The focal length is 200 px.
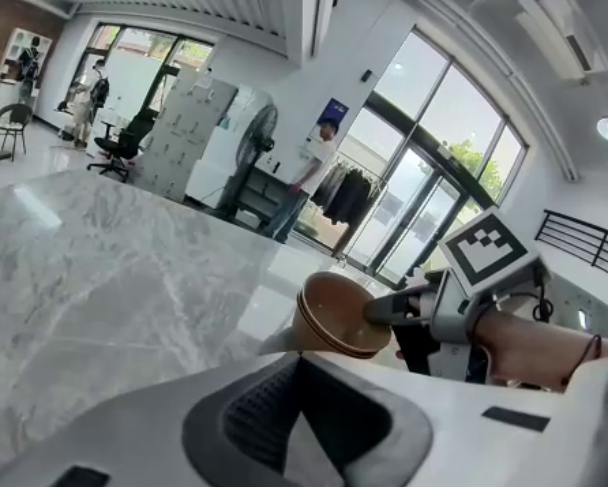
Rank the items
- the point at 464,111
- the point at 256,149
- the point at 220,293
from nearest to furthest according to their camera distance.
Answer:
the point at 220,293, the point at 256,149, the point at 464,111

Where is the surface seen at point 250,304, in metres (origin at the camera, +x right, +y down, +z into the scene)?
(-0.068, 0.078, 0.250)

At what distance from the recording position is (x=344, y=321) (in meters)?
0.27

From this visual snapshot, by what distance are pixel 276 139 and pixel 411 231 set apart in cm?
284.9

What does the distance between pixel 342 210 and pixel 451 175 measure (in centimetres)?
235.1

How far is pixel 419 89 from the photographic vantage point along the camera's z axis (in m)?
2.86

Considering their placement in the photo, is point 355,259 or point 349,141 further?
point 355,259

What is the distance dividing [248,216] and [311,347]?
8.933 feet

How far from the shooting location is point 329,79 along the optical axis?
259.1 centimetres

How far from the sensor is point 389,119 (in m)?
3.00

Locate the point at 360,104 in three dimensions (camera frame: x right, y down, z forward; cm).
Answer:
(85.3, -208.9, 274.0)

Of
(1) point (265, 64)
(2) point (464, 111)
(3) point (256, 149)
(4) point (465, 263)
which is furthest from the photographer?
(2) point (464, 111)

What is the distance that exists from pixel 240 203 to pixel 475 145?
4.43 meters

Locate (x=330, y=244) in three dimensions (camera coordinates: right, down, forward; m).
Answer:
(0.489, 0.024, 3.772)

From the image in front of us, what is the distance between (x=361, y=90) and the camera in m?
2.67

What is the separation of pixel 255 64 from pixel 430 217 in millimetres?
3909

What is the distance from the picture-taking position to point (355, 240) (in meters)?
3.69

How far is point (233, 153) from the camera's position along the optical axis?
97.40 inches

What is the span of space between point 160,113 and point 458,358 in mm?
3529

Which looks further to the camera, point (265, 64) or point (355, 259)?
point (355, 259)

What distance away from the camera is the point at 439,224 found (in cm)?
363.3

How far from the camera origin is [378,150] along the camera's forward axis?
3.20 meters

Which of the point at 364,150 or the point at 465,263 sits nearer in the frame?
the point at 465,263
